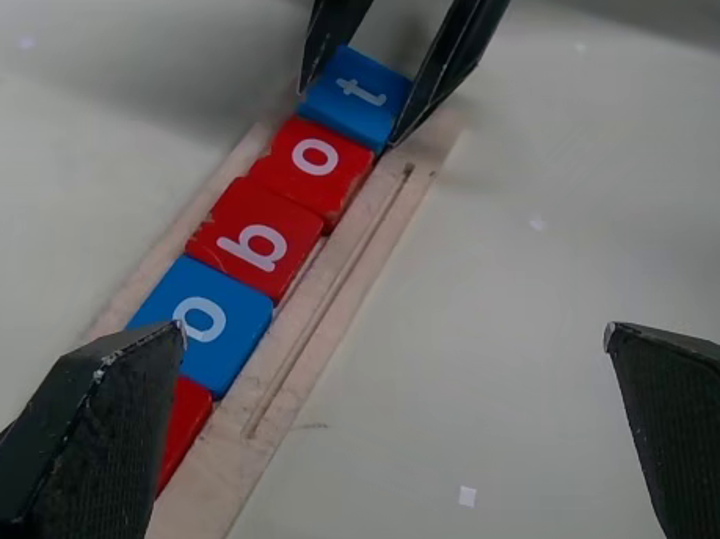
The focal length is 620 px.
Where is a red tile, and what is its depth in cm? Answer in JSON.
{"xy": [258, 237], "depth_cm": 18.5}
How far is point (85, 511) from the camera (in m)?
0.067
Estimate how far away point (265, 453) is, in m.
0.162
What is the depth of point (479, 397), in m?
0.178
